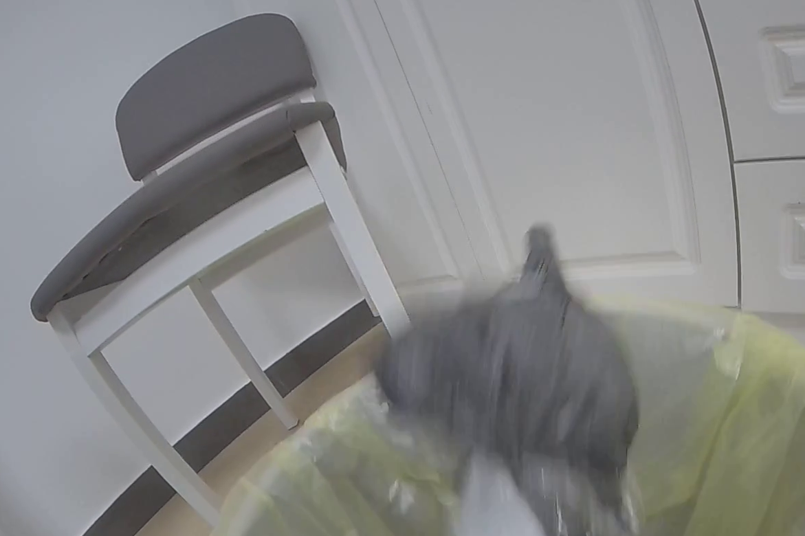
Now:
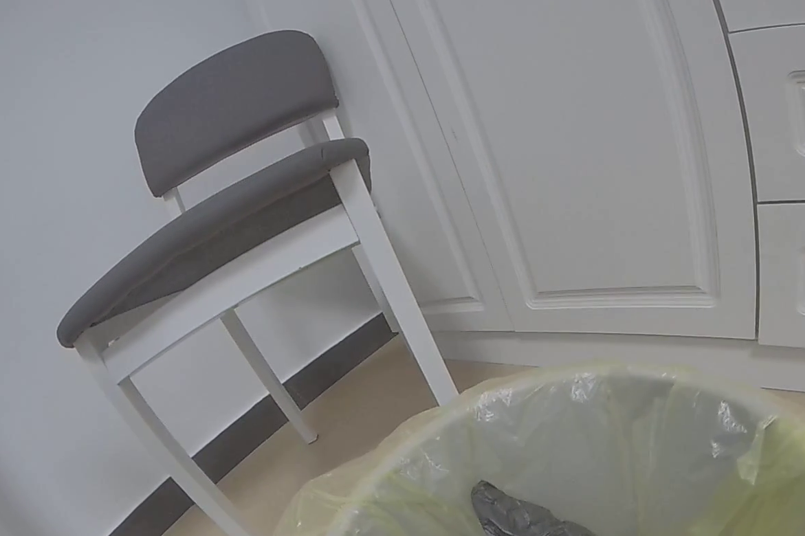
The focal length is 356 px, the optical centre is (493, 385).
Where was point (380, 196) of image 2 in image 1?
[357, 175]
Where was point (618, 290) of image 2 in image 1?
[596, 259]
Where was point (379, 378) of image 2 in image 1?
[358, 363]
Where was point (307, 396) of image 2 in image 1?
[289, 384]
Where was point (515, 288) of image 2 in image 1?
[493, 263]
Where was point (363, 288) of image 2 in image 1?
[343, 272]
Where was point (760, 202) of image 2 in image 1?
[737, 161]
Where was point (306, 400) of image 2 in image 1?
[289, 387]
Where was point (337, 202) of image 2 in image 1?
[303, 164]
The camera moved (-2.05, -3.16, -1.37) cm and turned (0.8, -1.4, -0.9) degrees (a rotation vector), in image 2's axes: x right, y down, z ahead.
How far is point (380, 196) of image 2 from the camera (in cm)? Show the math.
In image 1: (357, 175)
Lens distortion: too large to triangulate
Depth ≈ 63.5 cm
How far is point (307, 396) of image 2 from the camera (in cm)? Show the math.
In image 1: (289, 384)
Lens distortion: too large to triangulate
Depth ≈ 94.2 cm
